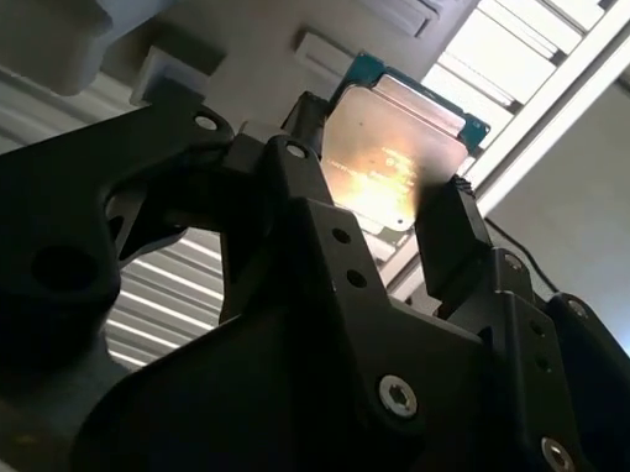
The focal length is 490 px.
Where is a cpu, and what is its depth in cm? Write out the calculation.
Pixel: (392, 161)
Opposite edges: (327, 117), (435, 182)
Apparent size = sqrt((435 - 327)**2 + (182 - 117)**2) = 126 px
True size ~ 3.7 cm
Distance from the camera = focal length * true size / apparent size = 490 * 3.7 / 126 = 14.4 cm
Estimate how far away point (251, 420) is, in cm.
6.0
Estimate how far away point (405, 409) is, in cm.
6.1
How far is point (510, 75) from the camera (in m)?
0.308
